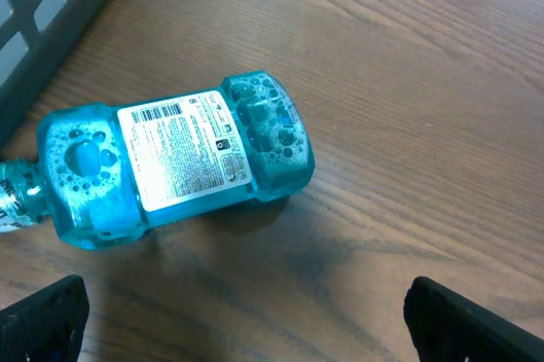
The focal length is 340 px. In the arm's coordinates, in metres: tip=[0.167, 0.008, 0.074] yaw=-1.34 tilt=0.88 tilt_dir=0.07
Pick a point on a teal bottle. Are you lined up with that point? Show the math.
Teal bottle: at (146, 163)
Spot straight below the gripper: (208, 306)
Error right in the picture ≈ -0.036 m
Error up in the picture ≈ 0.061 m
Picture right, in the arm's axes = (cos(yaw), sin(yaw)) = (cos(-1.34), sin(-1.34)) = (0.229, -0.973)
Picture up, in the arm's axes = (-sin(yaw), cos(yaw)) = (0.973, 0.229)
Move = error right · picture right + error up · picture up = -0.036 · (0.229, -0.973) + 0.061 · (0.973, 0.229) = (0.051, 0.049) m
Goal = tip + move = (0.167, 0.008) + (0.051, 0.049) = (0.218, 0.057) m
Length of the move = √(0.051² + 0.049²) = 0.071 m
Lined up (within 0.02 m)? 0.071 ≥ 0.02, so no
